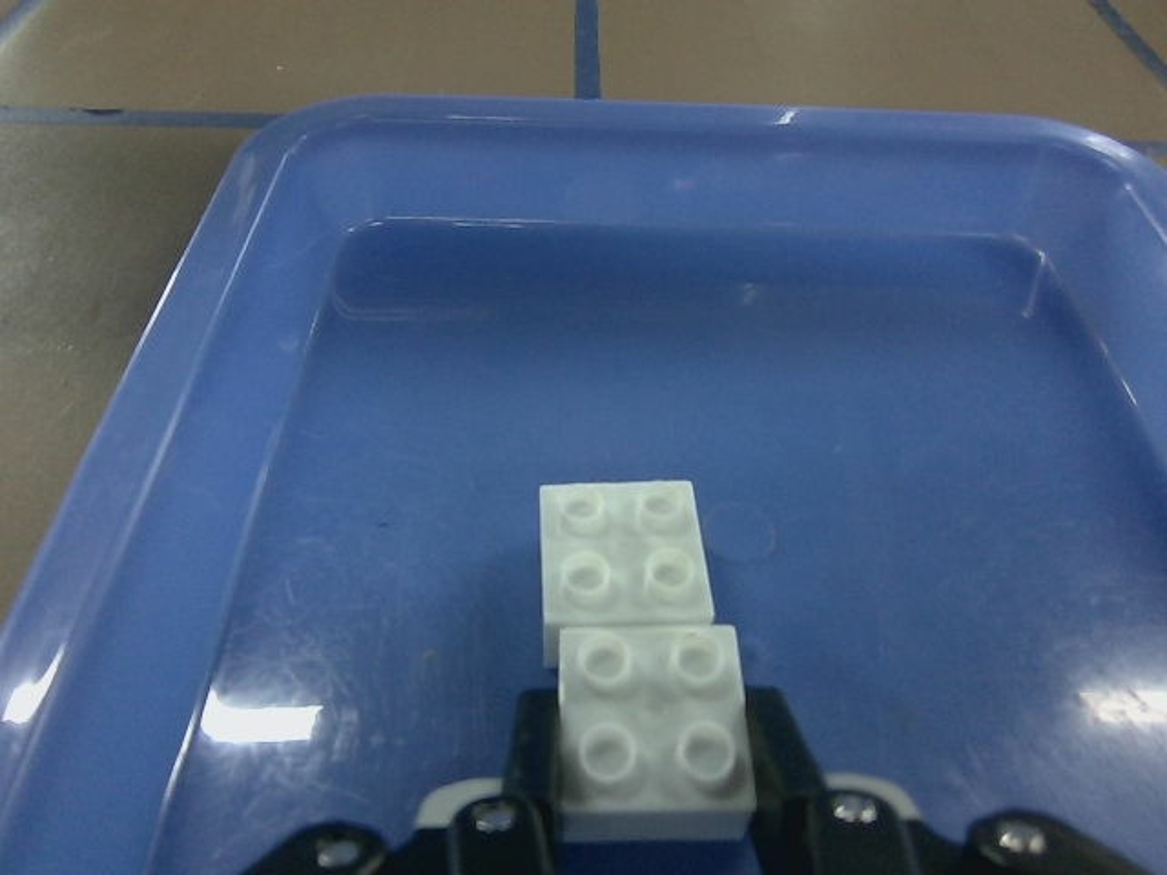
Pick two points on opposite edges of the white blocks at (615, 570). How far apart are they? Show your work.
Actual span: about 3.1 cm
Edges: (542, 574), (706, 566)
Span in pixels = sqrt((706 - 542)^2 + (574 - 566)^2) = 164 px
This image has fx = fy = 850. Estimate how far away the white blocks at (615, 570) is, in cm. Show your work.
Depth = focal length * actual span / span in pixels = 850 * 3.1 / 164 = 16.1 cm
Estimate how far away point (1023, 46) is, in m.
0.36
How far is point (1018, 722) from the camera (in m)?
0.17
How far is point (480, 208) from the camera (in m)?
0.26
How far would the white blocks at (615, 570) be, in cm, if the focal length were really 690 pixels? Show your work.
Depth = focal length * actual span / span in pixels = 690 * 3.1 / 164 = 13.0 cm
